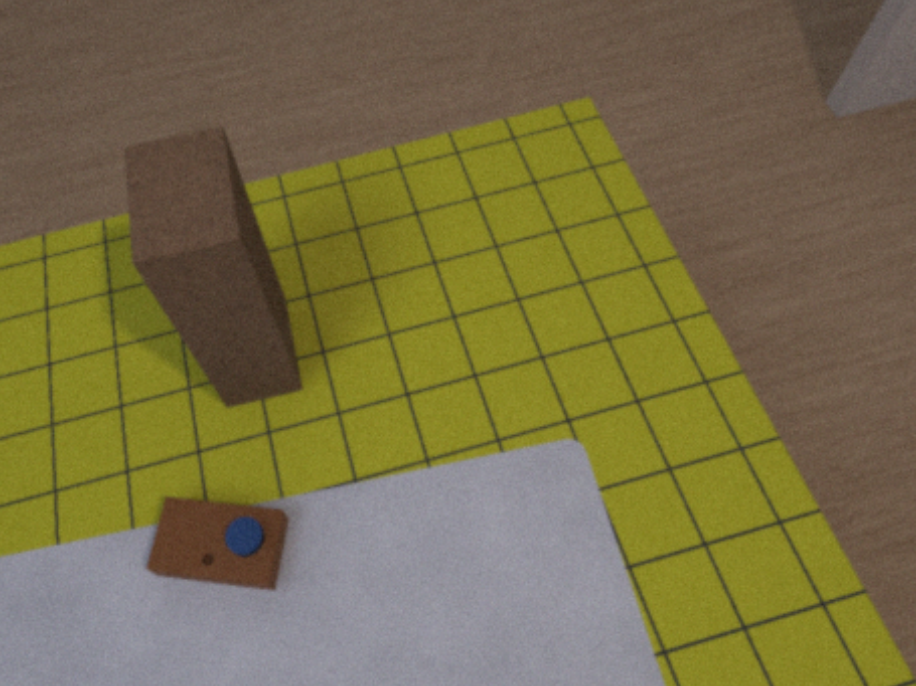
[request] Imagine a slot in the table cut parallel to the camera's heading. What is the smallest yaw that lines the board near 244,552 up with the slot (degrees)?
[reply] ~86°
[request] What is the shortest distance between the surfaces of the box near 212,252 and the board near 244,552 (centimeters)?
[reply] ~6.2 cm
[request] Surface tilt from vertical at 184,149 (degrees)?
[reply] ~90°
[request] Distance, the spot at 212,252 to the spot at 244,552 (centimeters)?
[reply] ~16.7 cm
